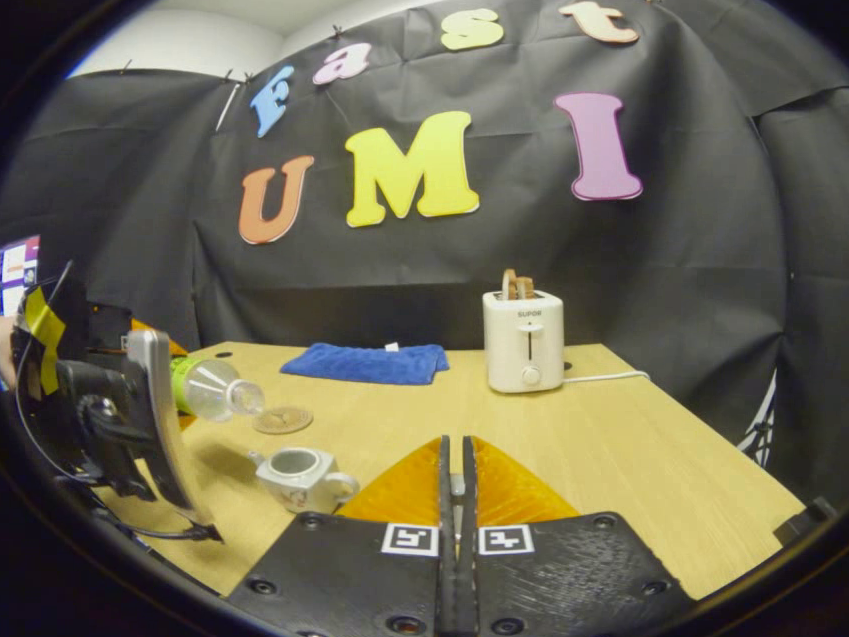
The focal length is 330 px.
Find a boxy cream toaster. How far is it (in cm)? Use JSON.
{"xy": [521, 319], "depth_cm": 49.5}
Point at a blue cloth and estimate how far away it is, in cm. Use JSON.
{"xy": [405, 367], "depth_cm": 67.0}
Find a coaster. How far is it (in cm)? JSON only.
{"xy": [281, 419], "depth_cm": 42.9}
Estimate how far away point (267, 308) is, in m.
0.967
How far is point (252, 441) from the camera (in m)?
0.357
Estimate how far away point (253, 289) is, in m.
0.974
